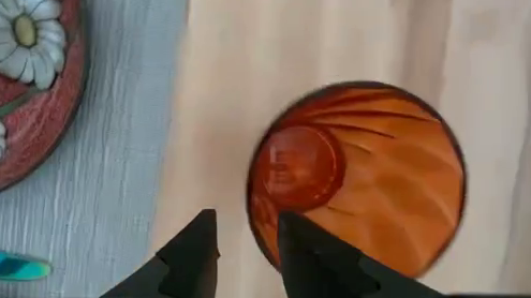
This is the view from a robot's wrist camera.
How far must I push the gripper forward so the fingertips line up with the orange tumbler at [357, 176]? Report lengths in metres. Leave out the unit.
Answer: 0.132
If I wanted my jaws lined up with the orange tumbler at [357, 176], how far would I slide sideways? Report lengths in metres. Leave out the unit. Use signs: + is left.
Answer: -0.088
